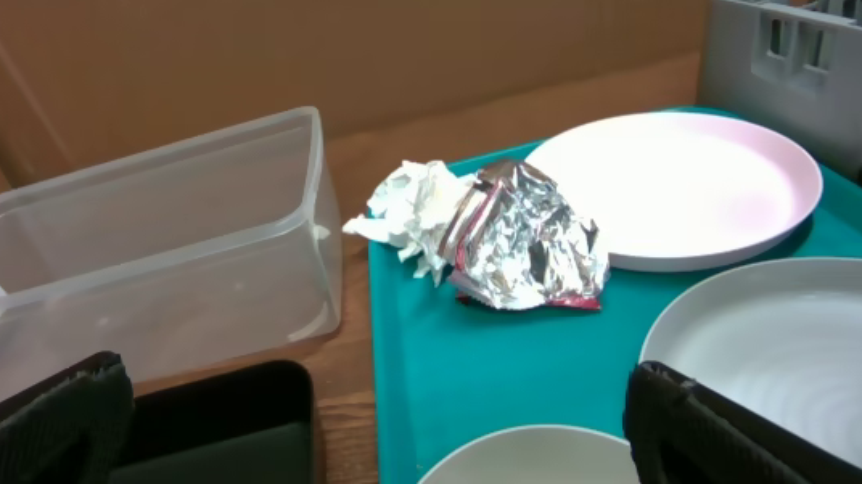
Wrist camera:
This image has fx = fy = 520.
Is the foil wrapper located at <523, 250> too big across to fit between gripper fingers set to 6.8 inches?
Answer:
nope
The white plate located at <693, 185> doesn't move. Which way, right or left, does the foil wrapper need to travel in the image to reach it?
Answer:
right
